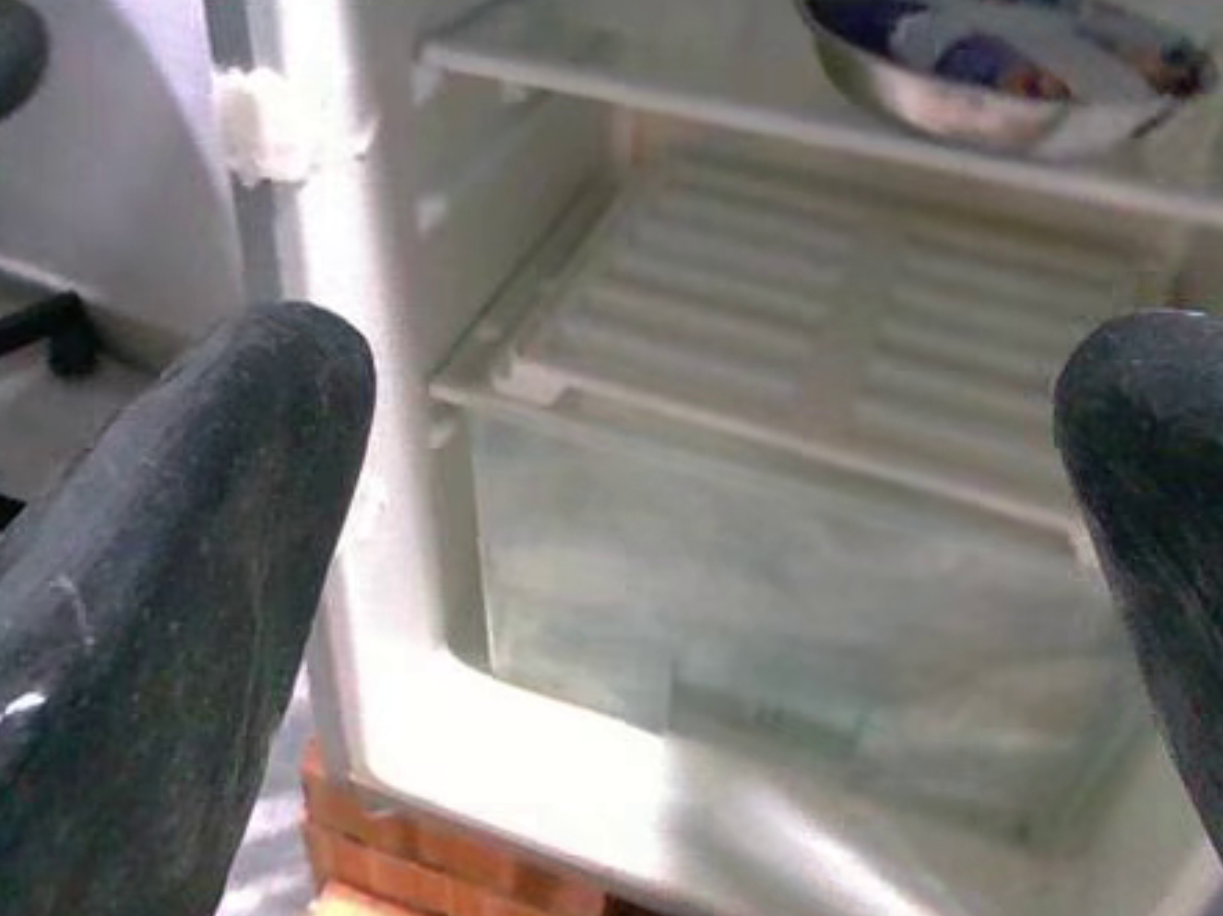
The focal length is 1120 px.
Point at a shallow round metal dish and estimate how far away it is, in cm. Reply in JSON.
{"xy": [850, 9], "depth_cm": 45.0}
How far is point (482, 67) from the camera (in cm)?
45.8
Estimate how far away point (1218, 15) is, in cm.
58.2
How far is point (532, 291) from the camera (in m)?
0.604
